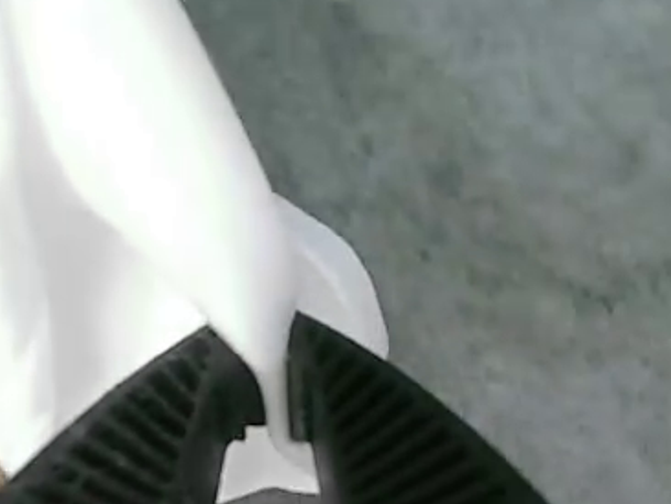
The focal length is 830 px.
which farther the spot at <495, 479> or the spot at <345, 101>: spot at <345, 101>
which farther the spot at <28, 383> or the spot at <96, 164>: spot at <28, 383>
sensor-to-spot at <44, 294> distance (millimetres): 149
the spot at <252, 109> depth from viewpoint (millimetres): 154
